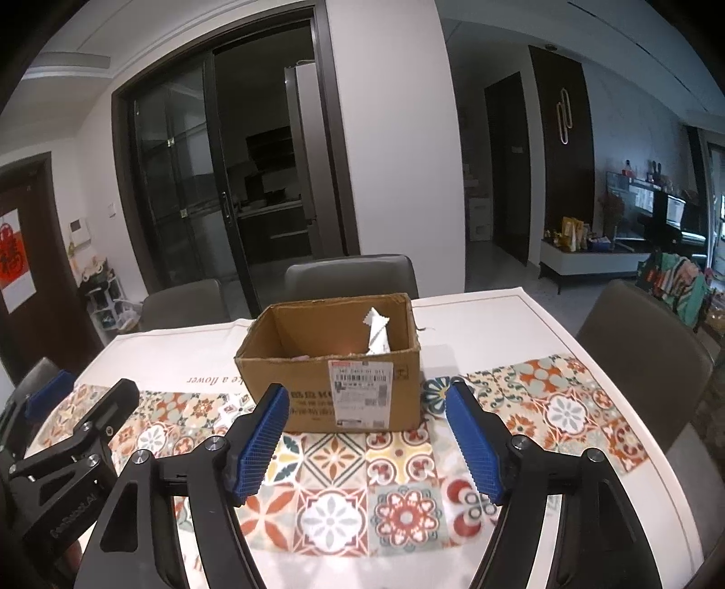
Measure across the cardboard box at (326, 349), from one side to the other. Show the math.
Physical span ≈ 20.2 cm
Edge pixels: (323, 299), (333, 431)
Span in the image = √((333 − 323)² + (431 − 299)²) = 132 px
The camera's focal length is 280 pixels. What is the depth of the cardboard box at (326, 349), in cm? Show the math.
Depth = focal length × physical span ÷ span in the image = 280 × 20.2 ÷ 132 = 42.8 cm
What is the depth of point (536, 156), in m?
1.93
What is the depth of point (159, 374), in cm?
55.1
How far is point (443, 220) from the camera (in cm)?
140.1
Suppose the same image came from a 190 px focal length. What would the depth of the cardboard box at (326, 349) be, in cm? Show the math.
Depth = focal length × physical span ÷ span in the image = 190 × 20.2 ÷ 132 = 29.1 cm
